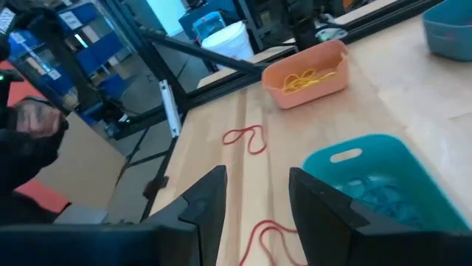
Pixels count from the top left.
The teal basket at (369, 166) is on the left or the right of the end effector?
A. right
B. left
A
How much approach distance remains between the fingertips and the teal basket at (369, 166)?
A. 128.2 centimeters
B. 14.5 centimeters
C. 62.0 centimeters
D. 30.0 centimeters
B
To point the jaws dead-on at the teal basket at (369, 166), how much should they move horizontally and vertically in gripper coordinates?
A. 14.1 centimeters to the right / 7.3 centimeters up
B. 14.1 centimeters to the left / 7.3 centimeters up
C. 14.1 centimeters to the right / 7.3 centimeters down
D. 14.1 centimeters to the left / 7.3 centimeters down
C
